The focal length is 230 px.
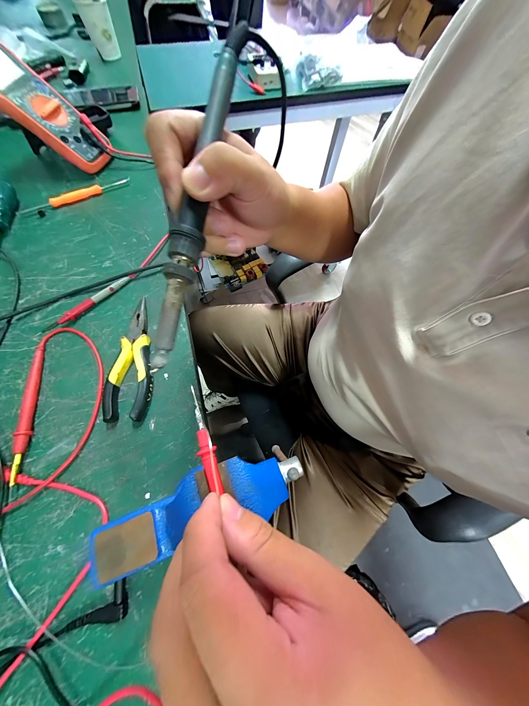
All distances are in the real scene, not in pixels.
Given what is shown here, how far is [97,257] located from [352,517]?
585 mm

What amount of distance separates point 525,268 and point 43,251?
0.533 metres

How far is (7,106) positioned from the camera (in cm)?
33.2

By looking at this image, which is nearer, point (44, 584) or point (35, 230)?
point (44, 584)

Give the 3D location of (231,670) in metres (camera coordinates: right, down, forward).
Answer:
(-0.010, 0.095, 0.069)

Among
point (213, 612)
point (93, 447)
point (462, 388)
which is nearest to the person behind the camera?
point (213, 612)

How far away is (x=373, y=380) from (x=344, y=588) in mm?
210

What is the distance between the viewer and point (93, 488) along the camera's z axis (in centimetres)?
22.6

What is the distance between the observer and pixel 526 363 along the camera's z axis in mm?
153

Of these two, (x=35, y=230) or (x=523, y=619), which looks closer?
(x=523, y=619)

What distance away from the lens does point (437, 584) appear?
770 mm

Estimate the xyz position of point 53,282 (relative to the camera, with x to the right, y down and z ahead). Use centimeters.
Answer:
(-29.2, -9.7, 31.8)

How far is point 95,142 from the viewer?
1.277 feet

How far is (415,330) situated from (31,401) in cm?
40.5

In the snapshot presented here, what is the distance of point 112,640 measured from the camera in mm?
187

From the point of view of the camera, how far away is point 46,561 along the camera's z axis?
20.5cm

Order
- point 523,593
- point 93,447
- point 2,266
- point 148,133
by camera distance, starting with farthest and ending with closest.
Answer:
point 523,593 → point 2,266 → point 93,447 → point 148,133

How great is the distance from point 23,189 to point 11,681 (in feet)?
1.989

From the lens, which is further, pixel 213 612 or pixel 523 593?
pixel 523 593

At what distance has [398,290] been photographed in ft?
0.716

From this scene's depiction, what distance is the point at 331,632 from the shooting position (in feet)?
0.285

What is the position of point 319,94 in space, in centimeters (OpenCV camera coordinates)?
(13.9, -64.7, 57.5)

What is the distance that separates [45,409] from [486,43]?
1.576 feet
